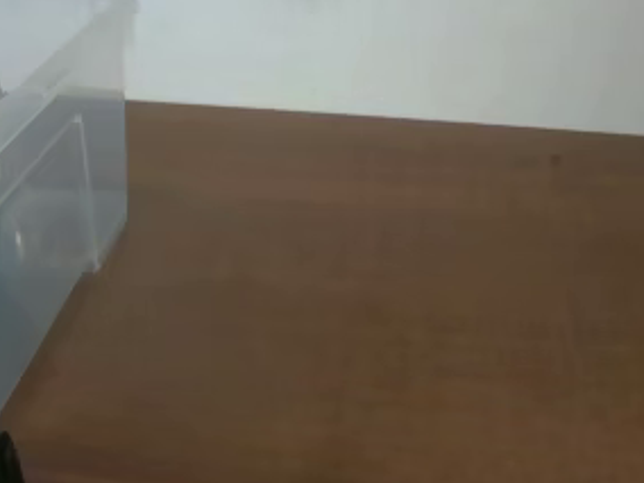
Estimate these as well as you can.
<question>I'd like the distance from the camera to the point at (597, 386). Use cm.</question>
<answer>35.0</answer>
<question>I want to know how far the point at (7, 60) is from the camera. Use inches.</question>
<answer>17.2</answer>
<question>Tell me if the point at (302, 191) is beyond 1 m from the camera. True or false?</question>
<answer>False.</answer>
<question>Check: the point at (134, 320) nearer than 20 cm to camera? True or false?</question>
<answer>False.</answer>
